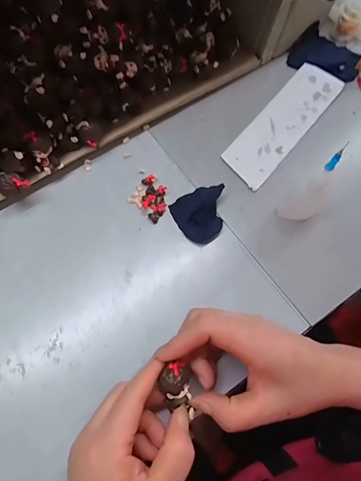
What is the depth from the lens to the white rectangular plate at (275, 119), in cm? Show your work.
Edges: (326, 71), (236, 174)
True size parallel to the image plane: about 15.6 cm
Size in the image = sqrt((326 - 236)^2 + (174 - 71)^2) = 137 px
Focal length: about 320 px
Distance from the camera = focal length * true size / size in the image = 320 * 15.6 / 137 = 36.4 cm
